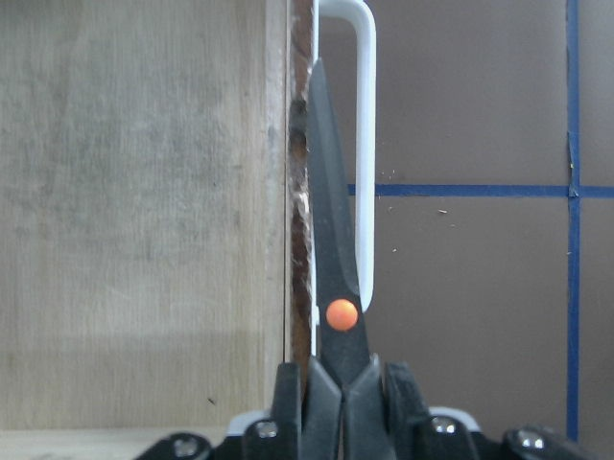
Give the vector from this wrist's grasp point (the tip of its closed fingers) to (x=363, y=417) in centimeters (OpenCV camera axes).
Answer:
(0.5, 0.0, -2.2)

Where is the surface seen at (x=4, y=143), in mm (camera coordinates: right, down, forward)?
(-167, -49, 243)

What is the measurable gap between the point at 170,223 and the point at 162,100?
7.0cm

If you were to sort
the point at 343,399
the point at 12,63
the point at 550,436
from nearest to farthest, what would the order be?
the point at 550,436
the point at 343,399
the point at 12,63

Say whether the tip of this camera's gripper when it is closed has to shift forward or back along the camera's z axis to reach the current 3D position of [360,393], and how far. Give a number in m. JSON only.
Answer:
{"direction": "back", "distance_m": 0.021}

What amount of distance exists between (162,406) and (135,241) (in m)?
0.096

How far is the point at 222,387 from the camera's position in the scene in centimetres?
25.8

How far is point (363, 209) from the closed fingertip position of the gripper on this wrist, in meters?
0.100

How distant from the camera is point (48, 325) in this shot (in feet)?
0.812

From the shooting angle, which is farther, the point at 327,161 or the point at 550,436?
the point at 327,161

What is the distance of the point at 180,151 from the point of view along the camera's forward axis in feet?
0.829

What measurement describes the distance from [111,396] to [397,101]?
30.2 centimetres

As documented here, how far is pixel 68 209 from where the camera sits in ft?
0.809

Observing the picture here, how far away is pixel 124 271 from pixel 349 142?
21.0 centimetres

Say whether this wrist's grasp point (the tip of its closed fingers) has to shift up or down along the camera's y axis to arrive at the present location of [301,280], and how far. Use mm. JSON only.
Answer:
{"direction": "up", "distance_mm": 37}

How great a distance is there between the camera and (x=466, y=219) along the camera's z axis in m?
0.379

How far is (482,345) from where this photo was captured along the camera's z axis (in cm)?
38.1

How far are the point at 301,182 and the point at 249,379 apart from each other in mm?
127

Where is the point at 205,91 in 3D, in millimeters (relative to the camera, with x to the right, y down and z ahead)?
(-58, -80, 254)

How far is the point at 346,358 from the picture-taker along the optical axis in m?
0.141

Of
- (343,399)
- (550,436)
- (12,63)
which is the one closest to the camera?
(550,436)

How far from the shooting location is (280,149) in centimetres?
22.0

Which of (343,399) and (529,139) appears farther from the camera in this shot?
(529,139)

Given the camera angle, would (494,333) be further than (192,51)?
Yes

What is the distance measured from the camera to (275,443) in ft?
0.353

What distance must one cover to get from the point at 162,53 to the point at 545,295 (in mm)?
351

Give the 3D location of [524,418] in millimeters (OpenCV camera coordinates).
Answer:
(187, 162, 384)
